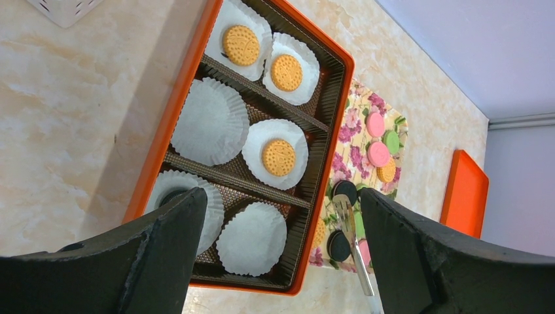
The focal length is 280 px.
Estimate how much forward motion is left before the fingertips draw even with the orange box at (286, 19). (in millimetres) 269 millimetres.
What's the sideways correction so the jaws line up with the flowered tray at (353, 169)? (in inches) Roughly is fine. 5 inches right.
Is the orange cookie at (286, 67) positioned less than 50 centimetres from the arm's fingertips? Yes.
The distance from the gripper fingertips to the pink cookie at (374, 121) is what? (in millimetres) 393 millimetres.
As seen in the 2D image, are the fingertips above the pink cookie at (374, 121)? No.
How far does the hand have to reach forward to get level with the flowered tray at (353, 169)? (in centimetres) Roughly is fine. 20 centimetres.
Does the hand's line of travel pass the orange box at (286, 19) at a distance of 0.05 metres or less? Yes.
